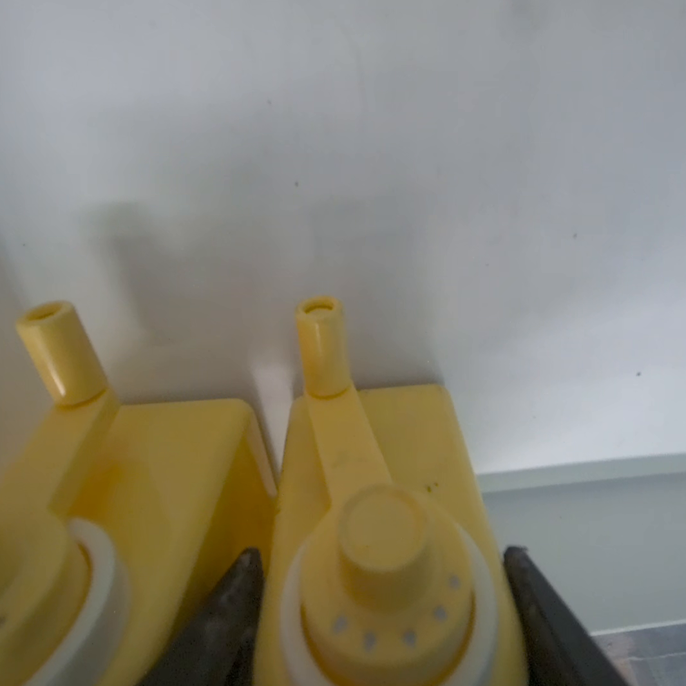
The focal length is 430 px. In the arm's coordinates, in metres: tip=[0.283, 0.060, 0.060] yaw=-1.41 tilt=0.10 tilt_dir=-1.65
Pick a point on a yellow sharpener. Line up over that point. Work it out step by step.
Yellow sharpener: at (24, 603)
Going straight down, the gripper lands at: (372, 419)
Gap right in the image ≈ -0.052 m
Gap up in the image ≈ 0.030 m (measured in the arm's xy plane; from this camera angle, the point appears below the landing spot)
Image right, in the arm's axes = (cos(yaw), sin(yaw)) = (cos(-1.41), sin(-1.41)) = (0.160, -0.987)
Image up, in the arm's axes = (-sin(yaw), cos(yaw)) = (0.987, 0.160)
Move = gap right × image right + gap up × image up = -0.052 × (0.160, -0.987) + 0.030 × (0.987, 0.160) = (0.021, 0.056) m
New position = tip + move = (0.283, 0.060) + (0.021, 0.056) = (0.304, 0.116) m
Length of the move = √(0.021² + 0.056²) = 0.060 m
Lined up before the move (within 0.02 m)? 0.060 ≥ 0.02, so no
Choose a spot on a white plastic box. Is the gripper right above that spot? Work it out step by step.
White plastic box: at (638, 181)
Going straight down, the gripper lands at: (372, 419)
Gap right in the image ≈ 0.069 m
Gap up in the image ≈ 0.068 m
Image right, in the arm's axes = (cos(yaw), sin(yaw)) = (cos(-1.41), sin(-1.41)) = (0.160, -0.987)
Image up, in the arm's axes = (-sin(yaw), cos(yaw)) = (0.987, 0.160)
Move = gap right × image right + gap up × image up = 0.069 × (0.160, -0.987) + 0.068 × (0.987, 0.160) = (0.078, -0.057) m
New position = tip + move = (0.283, 0.060) + (0.078, -0.057) = (0.361, 0.003) m
Length of the move = √(0.078² + (-0.057)²) = 0.097 m
Lined up (within 0.02 m)? 0.097 ≥ 0.02, so no
